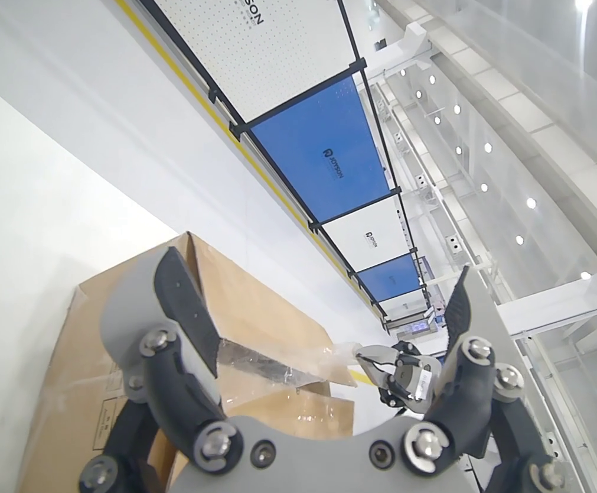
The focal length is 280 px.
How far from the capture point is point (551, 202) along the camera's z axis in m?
7.115

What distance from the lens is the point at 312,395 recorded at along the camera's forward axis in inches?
13.47

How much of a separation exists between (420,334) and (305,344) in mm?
7621

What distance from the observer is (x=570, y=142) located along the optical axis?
6.353 metres

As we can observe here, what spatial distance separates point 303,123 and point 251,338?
2516 mm

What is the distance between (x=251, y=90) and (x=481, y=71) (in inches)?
329.83

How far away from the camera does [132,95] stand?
4.933ft

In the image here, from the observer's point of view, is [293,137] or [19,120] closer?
[19,120]

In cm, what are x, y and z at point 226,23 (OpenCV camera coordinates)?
(-47.7, -145.6, 187.4)

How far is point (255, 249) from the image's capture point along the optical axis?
7.010 ft

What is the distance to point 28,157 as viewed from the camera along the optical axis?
0.326 meters

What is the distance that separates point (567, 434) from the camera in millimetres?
5848

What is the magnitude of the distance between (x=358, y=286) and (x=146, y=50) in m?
4.378

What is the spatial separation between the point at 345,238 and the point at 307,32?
2.455 meters

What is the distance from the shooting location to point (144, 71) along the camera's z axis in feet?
5.456

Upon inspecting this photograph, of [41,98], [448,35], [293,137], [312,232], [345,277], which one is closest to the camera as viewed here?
[41,98]

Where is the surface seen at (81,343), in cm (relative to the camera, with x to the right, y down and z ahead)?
(-20.6, 9.2, 27.2)

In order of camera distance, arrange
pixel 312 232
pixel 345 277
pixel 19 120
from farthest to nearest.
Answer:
pixel 345 277
pixel 312 232
pixel 19 120

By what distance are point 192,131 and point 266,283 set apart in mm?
1140

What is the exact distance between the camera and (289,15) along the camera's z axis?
1.854 m

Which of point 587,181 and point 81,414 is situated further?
point 587,181

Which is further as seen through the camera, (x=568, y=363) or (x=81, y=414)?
(x=568, y=363)

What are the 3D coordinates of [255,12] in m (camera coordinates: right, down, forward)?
(-0.281, -1.510, 1.834)
